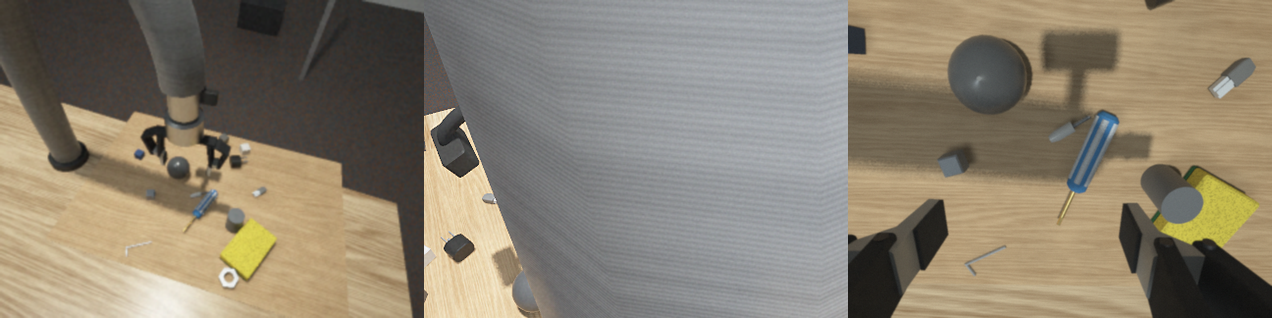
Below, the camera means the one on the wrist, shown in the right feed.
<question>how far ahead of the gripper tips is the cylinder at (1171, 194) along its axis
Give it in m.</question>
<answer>Around 0.078 m to go.</answer>
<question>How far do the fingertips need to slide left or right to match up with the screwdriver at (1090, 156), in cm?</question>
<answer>Roughly 4.0 cm to the right.</answer>
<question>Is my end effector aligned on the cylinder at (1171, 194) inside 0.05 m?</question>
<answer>No</answer>
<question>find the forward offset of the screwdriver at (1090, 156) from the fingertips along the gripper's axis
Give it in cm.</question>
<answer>I'd say 10.5 cm.</answer>
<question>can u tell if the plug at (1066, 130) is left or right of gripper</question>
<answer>Looks like right.</answer>
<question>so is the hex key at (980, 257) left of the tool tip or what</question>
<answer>Yes</answer>
